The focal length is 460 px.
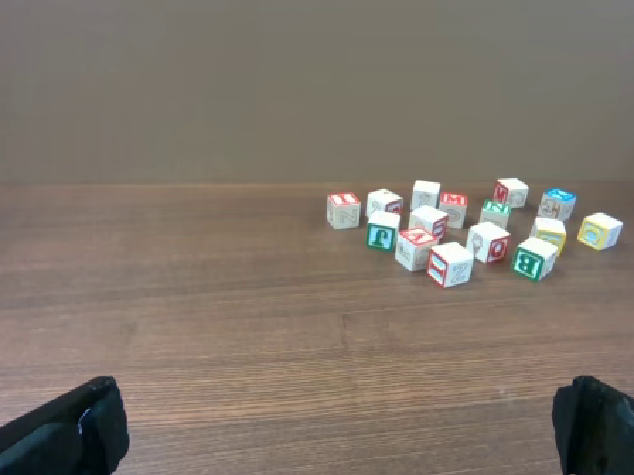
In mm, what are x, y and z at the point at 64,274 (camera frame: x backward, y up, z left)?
(-432, -34, 229)

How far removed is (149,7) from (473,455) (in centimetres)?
53.5

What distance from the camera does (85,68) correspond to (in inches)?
21.31

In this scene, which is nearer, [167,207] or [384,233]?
[384,233]

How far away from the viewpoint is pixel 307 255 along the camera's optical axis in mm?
469

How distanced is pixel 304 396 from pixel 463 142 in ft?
1.481

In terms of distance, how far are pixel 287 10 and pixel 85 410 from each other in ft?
1.740

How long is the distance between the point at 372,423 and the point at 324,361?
6.3cm

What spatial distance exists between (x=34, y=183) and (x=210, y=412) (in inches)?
17.92

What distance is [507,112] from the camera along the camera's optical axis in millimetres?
612

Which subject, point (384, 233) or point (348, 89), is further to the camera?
point (348, 89)

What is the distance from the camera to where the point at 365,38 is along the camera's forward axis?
1.804 ft

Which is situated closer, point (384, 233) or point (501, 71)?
point (384, 233)

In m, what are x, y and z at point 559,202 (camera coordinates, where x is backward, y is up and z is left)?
(-0.539, 0.042, -0.296)

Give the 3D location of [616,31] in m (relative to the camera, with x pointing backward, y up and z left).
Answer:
(-0.569, 0.269, -0.390)

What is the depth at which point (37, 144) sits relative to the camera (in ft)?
1.904

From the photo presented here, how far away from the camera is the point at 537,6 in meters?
0.546

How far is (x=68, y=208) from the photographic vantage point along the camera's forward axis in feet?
1.794

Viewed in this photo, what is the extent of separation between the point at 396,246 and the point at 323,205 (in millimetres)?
140

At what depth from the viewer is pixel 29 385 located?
0.320 meters

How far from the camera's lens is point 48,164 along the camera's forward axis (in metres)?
0.594

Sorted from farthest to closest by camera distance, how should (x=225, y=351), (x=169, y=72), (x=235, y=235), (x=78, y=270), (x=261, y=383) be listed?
(x=169, y=72), (x=235, y=235), (x=78, y=270), (x=225, y=351), (x=261, y=383)

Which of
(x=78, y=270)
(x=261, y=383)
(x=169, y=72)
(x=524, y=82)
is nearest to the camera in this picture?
(x=261, y=383)
